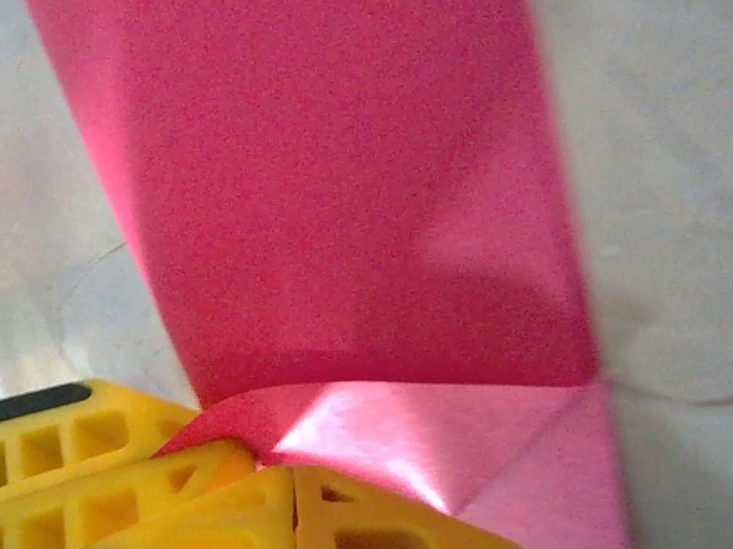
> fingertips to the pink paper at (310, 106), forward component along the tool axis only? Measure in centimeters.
1.6 centimetres
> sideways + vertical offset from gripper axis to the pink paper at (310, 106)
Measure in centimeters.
Right 0.2 centimetres and up 5.9 centimetres
